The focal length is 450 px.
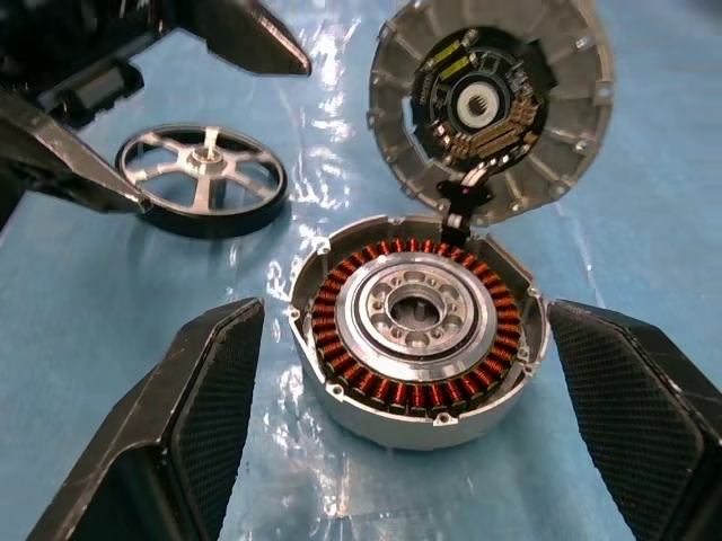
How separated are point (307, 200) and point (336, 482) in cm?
15.0

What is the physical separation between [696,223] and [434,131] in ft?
0.534

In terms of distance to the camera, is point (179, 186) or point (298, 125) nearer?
point (179, 186)

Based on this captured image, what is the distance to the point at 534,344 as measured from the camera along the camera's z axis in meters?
0.156

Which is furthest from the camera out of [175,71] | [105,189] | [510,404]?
[175,71]

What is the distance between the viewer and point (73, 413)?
0.559ft

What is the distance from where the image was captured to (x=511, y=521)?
5.68 inches

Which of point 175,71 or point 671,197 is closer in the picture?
point 671,197

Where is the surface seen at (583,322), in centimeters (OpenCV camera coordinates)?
(4.6, 1.0, 8.9)

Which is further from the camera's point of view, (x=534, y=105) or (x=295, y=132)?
(x=295, y=132)

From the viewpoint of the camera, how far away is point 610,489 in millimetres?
79

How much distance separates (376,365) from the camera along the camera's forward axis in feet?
0.494

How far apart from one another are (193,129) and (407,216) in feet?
0.459

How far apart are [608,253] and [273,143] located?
0.670 ft

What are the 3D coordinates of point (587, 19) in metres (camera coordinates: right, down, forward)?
(0.070, -0.076, 0.132)

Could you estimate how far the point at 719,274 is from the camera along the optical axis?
211mm

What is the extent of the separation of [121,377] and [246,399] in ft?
0.386

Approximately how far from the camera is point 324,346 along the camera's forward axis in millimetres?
161

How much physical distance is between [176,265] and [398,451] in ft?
0.449

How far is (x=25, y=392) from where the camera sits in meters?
0.176

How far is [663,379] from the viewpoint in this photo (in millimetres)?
67

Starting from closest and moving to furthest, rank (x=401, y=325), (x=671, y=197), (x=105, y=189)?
(x=105, y=189), (x=401, y=325), (x=671, y=197)

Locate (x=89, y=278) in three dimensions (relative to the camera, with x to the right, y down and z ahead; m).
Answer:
(-0.128, 0.003, 0.214)
